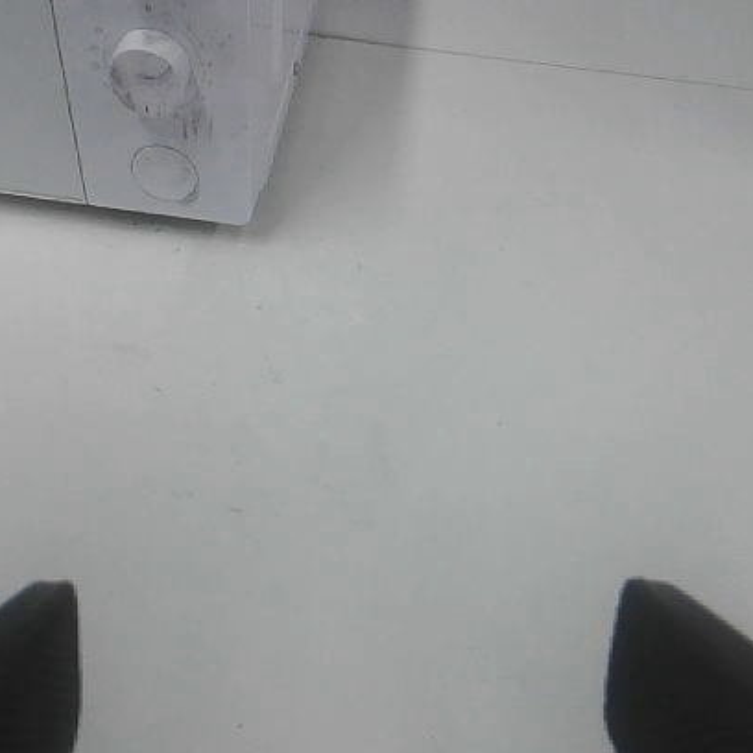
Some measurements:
Is the round button at (167, 174) positioned to the left or right of the gripper in this frame? -> I'm going with left.
How would you describe where the microwave at (141, 106) is, relative to the fingers, on all three gripper axes? A rough figure will do. -> Shift 92 mm left, 49 mm up and 369 mm forward.
How much further along its pointing direction must the tool tip go to reach the level of the round button at (167, 174)? A rough figure will do. -> 408 mm along the approach axis.
